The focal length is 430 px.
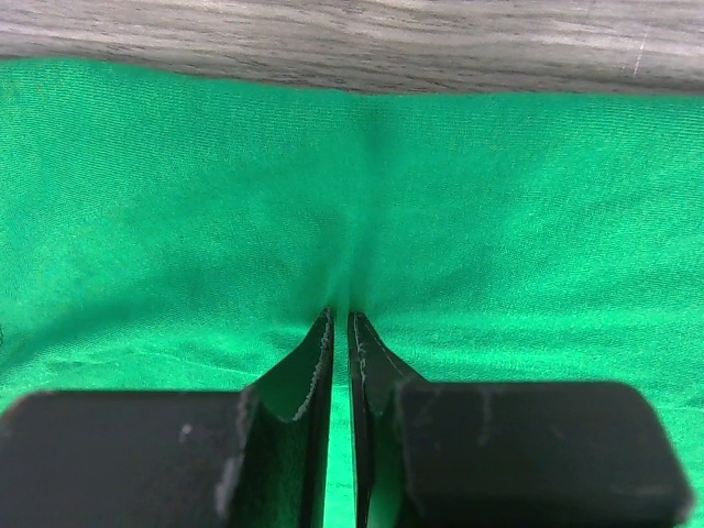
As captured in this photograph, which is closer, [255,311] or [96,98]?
[96,98]

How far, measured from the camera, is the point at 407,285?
0.460 ft

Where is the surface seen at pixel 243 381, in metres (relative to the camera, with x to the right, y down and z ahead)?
(-0.044, 0.046, 0.173)

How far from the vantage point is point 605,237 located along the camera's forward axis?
0.404 feet

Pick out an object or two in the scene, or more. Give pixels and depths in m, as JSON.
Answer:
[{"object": "cloth", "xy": [352, 198], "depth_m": 0.125}]

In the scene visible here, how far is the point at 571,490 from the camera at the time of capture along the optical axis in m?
0.030

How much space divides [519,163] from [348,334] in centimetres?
7.2

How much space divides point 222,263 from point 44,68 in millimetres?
70

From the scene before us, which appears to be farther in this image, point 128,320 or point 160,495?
point 128,320

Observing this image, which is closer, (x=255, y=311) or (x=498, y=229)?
(x=498, y=229)

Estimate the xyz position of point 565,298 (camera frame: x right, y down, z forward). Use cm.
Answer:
(6.7, 1.0, 13.5)

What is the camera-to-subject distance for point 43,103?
4.65 inches

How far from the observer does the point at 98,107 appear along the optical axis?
0.117 meters

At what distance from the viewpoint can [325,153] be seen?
0.389 feet

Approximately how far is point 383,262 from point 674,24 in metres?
0.090

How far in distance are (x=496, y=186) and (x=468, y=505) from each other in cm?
10.2

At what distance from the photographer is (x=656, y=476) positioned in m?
0.030

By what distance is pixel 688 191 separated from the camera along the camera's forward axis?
11.2 cm
